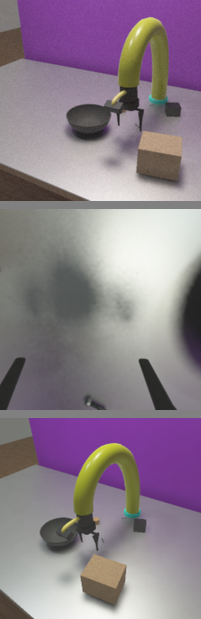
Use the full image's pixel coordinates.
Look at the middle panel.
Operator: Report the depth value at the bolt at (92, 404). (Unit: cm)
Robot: 22.3 centimetres.
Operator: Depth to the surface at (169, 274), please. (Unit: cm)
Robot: 17.0 centimetres.
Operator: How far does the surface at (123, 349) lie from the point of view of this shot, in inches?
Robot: 7.9 inches.
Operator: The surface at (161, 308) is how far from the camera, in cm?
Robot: 18.3 centimetres.
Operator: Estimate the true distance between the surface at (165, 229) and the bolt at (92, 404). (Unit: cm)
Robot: 18.6 centimetres.
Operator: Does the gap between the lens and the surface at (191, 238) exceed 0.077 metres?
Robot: Yep.
